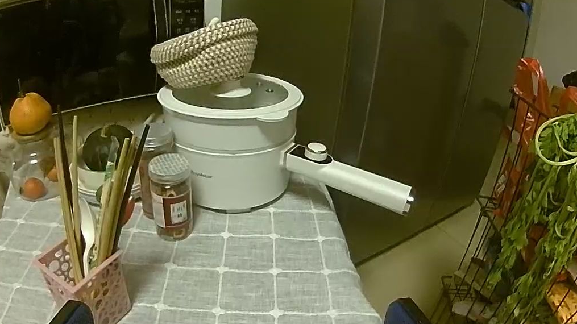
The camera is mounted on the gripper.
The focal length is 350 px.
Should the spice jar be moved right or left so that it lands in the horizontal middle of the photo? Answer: right
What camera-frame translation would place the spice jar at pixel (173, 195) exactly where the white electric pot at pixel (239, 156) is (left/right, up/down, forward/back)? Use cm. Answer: right: 8.8, up: 5.7, forward: 2.9
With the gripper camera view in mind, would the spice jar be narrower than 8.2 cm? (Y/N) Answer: Y
